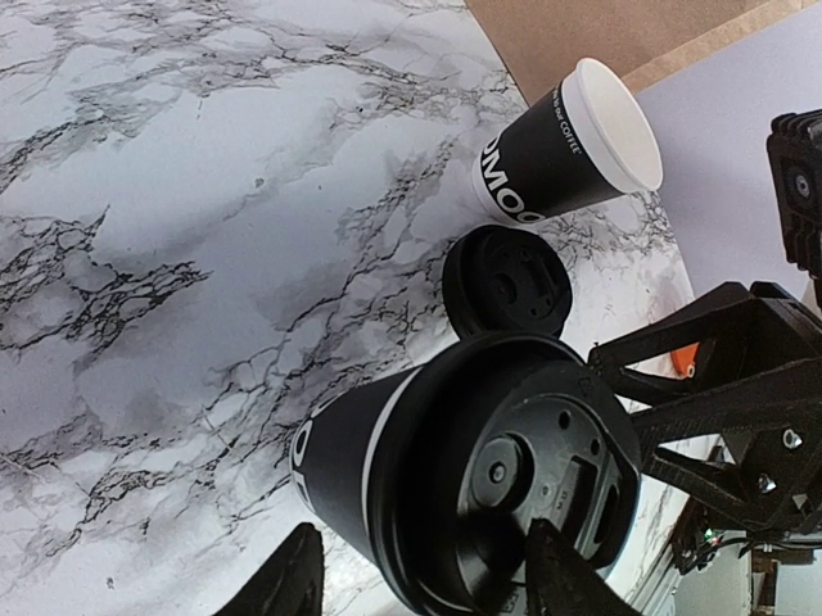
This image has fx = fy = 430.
Vertical direction in the photo, the cup to the black lid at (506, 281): down.
As viewed by the camera, the gripper fingers sit, relative to the black lid, on the left.
In order to be centred horizontally, the cup would have to be shifted to the left.
